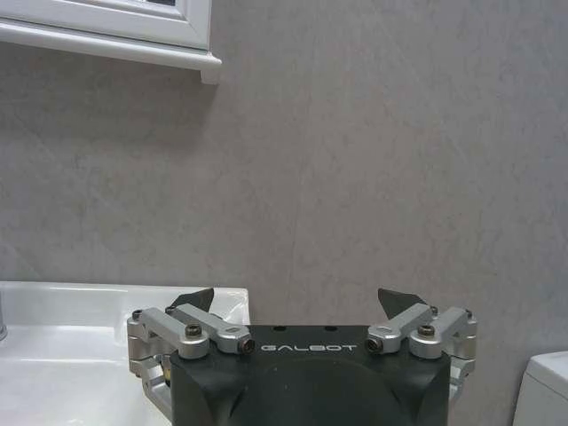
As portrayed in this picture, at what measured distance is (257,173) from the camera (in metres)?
0.633

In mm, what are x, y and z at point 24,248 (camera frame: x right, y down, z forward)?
(-427, 55, 577)

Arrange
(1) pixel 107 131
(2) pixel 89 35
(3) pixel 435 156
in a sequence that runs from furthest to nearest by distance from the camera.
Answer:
(3) pixel 435 156 > (1) pixel 107 131 > (2) pixel 89 35

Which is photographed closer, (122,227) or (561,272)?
(122,227)

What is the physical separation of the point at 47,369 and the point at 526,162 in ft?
3.062

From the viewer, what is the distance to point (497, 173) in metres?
0.706

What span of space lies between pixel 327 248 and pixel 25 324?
0.541m

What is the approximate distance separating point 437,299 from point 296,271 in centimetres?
31.9

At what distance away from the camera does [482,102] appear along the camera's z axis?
0.675m

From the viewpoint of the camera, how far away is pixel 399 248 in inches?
27.79

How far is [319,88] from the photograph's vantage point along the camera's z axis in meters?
0.623

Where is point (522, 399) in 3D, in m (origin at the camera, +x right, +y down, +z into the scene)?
(0.564, 0.426, 0.792)

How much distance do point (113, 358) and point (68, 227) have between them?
0.759 ft

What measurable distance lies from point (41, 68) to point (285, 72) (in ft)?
1.283

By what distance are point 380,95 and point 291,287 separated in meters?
0.402

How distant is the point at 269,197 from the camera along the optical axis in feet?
2.118

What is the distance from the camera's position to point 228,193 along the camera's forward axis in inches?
24.76

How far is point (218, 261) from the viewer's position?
648mm

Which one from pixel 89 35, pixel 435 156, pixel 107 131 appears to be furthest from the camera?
pixel 435 156

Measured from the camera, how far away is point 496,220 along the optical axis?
2.377 ft

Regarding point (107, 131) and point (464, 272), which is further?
point (464, 272)

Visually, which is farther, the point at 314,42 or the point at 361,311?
the point at 361,311

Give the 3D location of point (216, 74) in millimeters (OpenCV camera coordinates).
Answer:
(-93, -213, 520)
